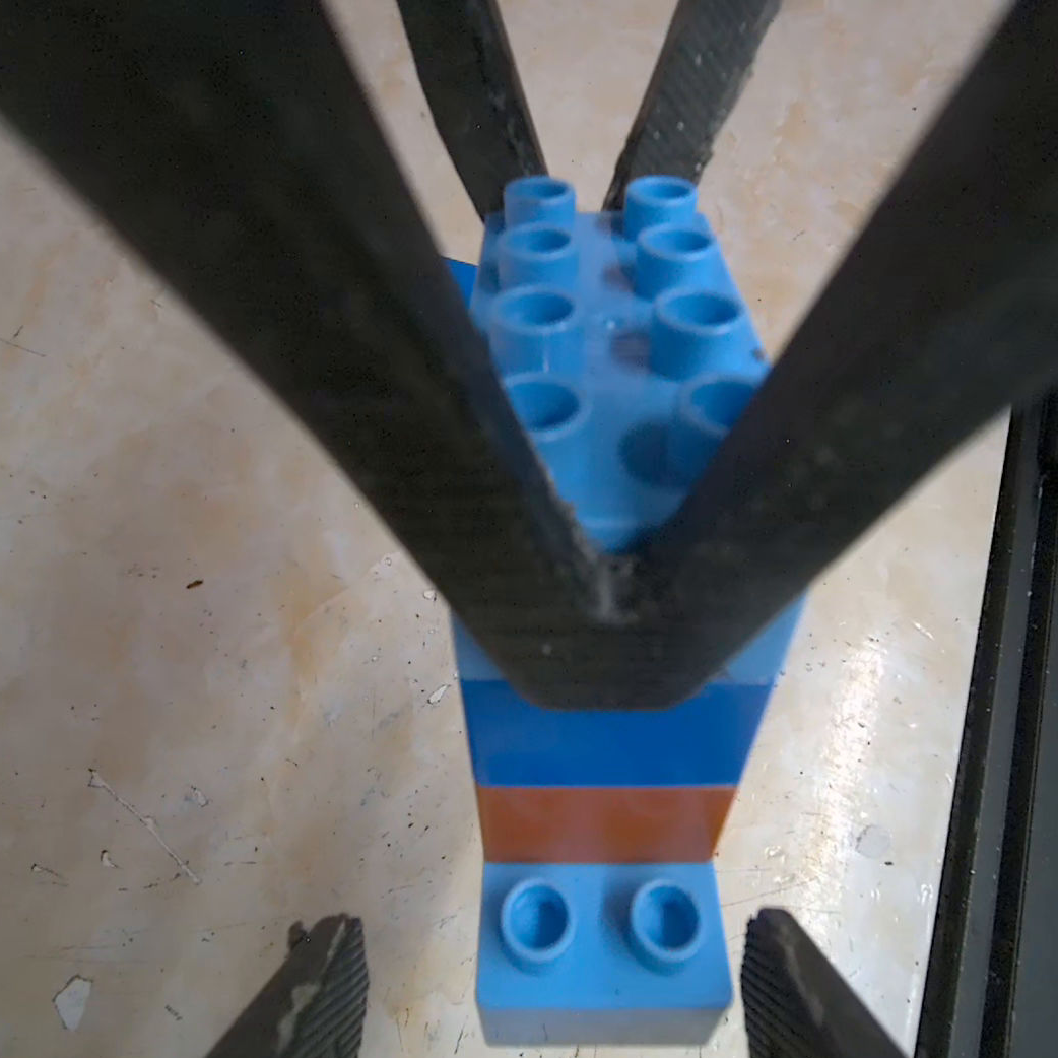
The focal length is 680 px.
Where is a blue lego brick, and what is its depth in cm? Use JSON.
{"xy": [602, 945], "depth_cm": 8.2}
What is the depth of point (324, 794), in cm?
24.6
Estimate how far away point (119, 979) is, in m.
0.22
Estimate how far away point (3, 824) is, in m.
0.24
